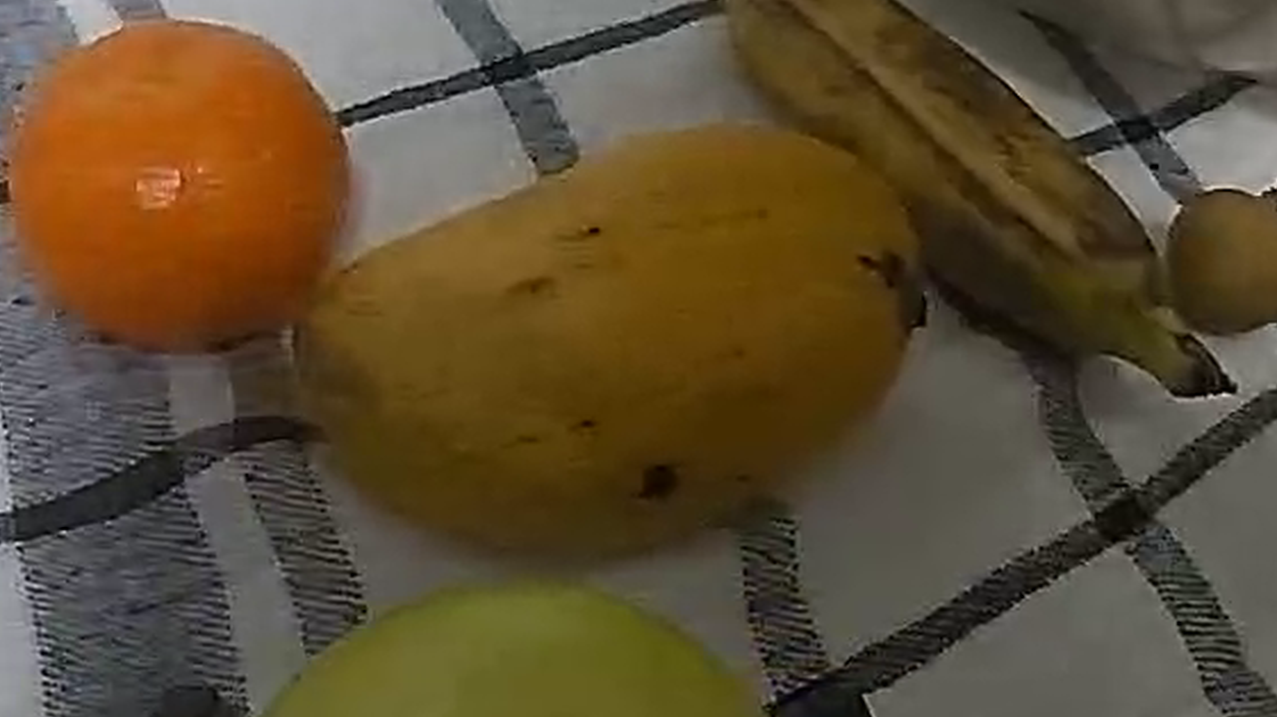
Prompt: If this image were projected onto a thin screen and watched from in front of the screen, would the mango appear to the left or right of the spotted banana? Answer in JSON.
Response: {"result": "left"}

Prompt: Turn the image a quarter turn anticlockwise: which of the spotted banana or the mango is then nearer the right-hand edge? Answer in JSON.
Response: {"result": "the mango"}

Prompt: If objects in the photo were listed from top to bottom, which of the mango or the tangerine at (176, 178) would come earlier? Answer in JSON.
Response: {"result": "the tangerine"}

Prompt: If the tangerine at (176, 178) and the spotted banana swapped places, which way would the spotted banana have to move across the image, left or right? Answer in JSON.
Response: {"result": "left"}

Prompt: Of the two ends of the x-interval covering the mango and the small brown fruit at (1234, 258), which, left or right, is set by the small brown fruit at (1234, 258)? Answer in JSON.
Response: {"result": "right"}

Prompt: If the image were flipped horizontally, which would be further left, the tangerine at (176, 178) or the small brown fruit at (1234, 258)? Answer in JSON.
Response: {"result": "the small brown fruit"}

